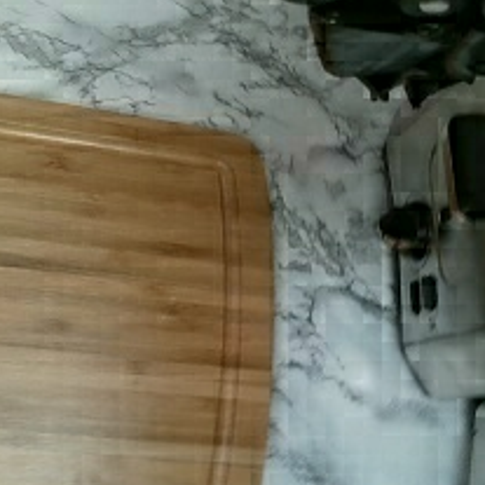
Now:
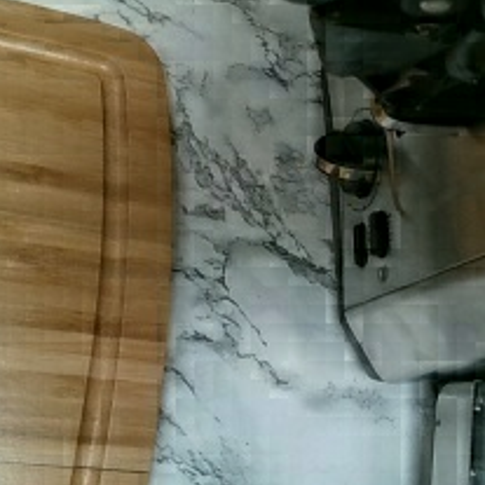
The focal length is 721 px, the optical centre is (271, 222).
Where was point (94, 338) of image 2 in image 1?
[221, 369]
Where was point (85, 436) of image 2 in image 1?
[218, 441]
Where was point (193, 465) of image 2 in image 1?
[291, 460]
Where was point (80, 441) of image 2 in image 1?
[215, 444]
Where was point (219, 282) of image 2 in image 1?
[307, 321]
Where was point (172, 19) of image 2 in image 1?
[265, 114]
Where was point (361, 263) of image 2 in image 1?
[416, 312]
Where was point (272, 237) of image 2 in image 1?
[347, 284]
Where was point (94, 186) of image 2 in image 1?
[217, 256]
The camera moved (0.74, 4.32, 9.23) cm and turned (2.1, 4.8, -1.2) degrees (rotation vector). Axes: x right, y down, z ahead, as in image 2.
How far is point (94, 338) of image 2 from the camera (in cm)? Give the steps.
Match in image 1: (221, 369)
Lens distortion: small
Corrected for the turn = (221, 369) rotated by (-2.1, -4.8, 1.2) degrees = (156, 397)
Shift in x = 156 - 94 = 62 px
Pixels from centre = 156 - 271 = -115 px
Depth = (focal length * move right - pixels from centre * move ahead) / shift = (721 * 0.74 - (-115) * 9.23) / 62 = (533.54 - (-1061.45)) / 62 = 1594.99 / 62 = 25.7 cm
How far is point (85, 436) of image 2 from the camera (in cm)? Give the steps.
Match in image 1: (218, 441)
Lens distortion: small
Corrected for the turn = (218, 441) rotated by (-2.1, -4.8, 1.2) degrees = (151, 471)
Shift in x = 151 - 85 = 66 px
Pixels from centre = 151 - 271 = -120 px
Depth = (focal length * move right - pixels from centre * move ahead) / shift = (721 * 0.74 - (-120) * 9.23) / 66 = (533.54 - (-1107.6)) / 66 = 1641.14 / 66 = 24.9 cm
